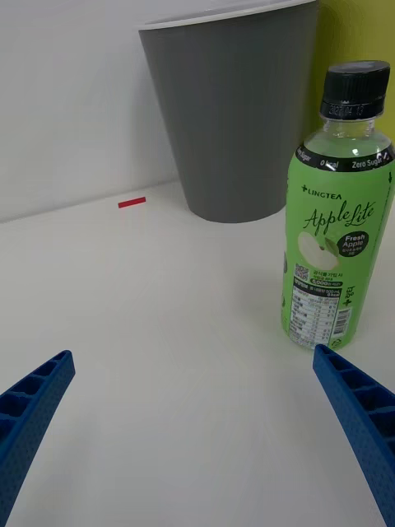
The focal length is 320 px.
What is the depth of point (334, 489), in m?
0.189
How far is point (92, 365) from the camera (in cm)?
28.9
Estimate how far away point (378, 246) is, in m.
0.206
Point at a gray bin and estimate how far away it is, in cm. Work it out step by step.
Location: (232, 104)
Edges: (226, 10), (268, 215)
Apparent span = √((268 - 226)² + (215 - 10)²) = 209 px
Physical span ≈ 23.3 cm
Depth = focal length × physical span / apparent span = 320 × 23.3 / 209 = 35.7 cm
